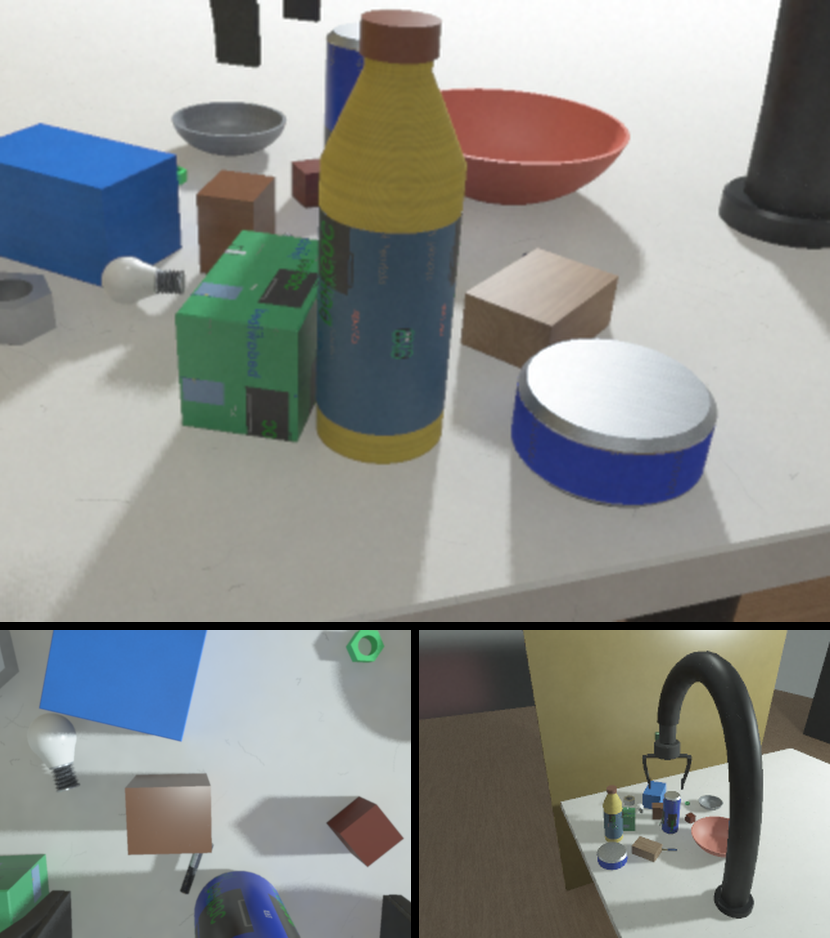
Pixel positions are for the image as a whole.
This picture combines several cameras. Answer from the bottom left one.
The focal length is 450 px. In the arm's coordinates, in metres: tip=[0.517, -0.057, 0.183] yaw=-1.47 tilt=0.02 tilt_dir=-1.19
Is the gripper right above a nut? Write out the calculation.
Nut: at (373, 642)
Going straight down, the gripper lands at: (207, 826)
Offset right in the picture ~ 0.089 m
Offset up in the picture ~ 0.107 m
Picture right, in the arm's axes = (cos(yaw), sin(yaw)) = (cos(-1.47), sin(-1.47)) = (0.101, -0.995)
Picture up, in the arm's axes = (-sin(yaw), cos(yaw)) = (0.995, 0.101)
Move = offset right * picture right + offset up * picture up = 0.089 * (0.101, -0.995) + 0.107 * (0.995, 0.101) = (0.115, -0.078) m
Goal = tip + move = (0.517, -0.057) + (0.115, -0.078) = (0.632, -0.135) m
Distance to move = sqrt(0.115**2 + (-0.078)**2) = 0.139 m
Lined up (within 0.02 m)? 0.139 >= 0.02, so no
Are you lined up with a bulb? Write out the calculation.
Bulb: at (55, 747)
Going straight down, the gripper lands at: (207, 826)
Offset right in the picture ~ -0.082 m
Offset up in the picture ~ 0.046 m
Picture right, in the arm's axes = (cos(yaw), sin(yaw)) = (cos(-1.47), sin(-1.47)) = (0.101, -0.995)
Picture up, in the arm's axes = (-sin(yaw), cos(yaw)) = (0.995, 0.101)
Move = offset right * picture right + offset up * picture up = -0.082 * (0.101, -0.995) + 0.046 * (0.995, 0.101) = (0.037, 0.086) m
Goal = tip + move = (0.517, -0.057) + (0.037, 0.086) = (0.554, 0.029) m
Distance to move = sqrt(0.037**2 + 0.086**2) = 0.094 m
Lined up (within 0.02 m)? 0.094 >= 0.02, so no
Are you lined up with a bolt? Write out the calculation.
Bolt: at (191, 872)
Going straight down, the gripper lands at: (207, 826)
Offset right in the picture ~ -0.009 m
Offset up in the picture ~ -0.025 m
Picture right, in the arm's axes = (cos(yaw), sin(yaw)) = (cos(-1.47), sin(-1.47)) = (0.101, -0.995)
Picture up, in the arm's axes = (-sin(yaw), cos(yaw)) = (0.995, 0.101)
Move = offset right * picture right + offset up * picture up = -0.009 * (0.101, -0.995) + (-0.025) * (0.995, 0.101) = (-0.026, 0.006) m
Goal = tip + move = (0.517, -0.057) + (-0.026, 0.006) = (0.491, -0.051) m
Distance to move = sqrt((-0.026)**2 + 0.006**2) = 0.027 m
Lined up (within 0.02 m)? 0.027 >= 0.02, so no
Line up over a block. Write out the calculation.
Block: at (169, 814)
Going straight down, the gripper lands at: (207, 826)
Offset right in the picture ~ -0.021 m
Offset up in the picture ~ 0.017 m
Picture right, in the arm's axes = (cos(yaw), sin(yaw)) = (cos(-1.47), sin(-1.47)) = (0.101, -0.995)
Picture up, in the arm's axes = (-sin(yaw), cos(yaw)) = (0.995, 0.101)
Move = offset right * picture right + offset up * picture up = -0.021 * (0.101, -0.995) + 0.017 * (0.995, 0.101) = (0.015, 0.023) m
Goal = tip + move = (0.517, -0.057) + (0.015, 0.023) = (0.532, -0.034) m
Distance to move = sqrt(0.015**2 + 0.023**2) = 0.027 m
Lined up already (within 0.02 m)? 0.027 >= 0.02, so no
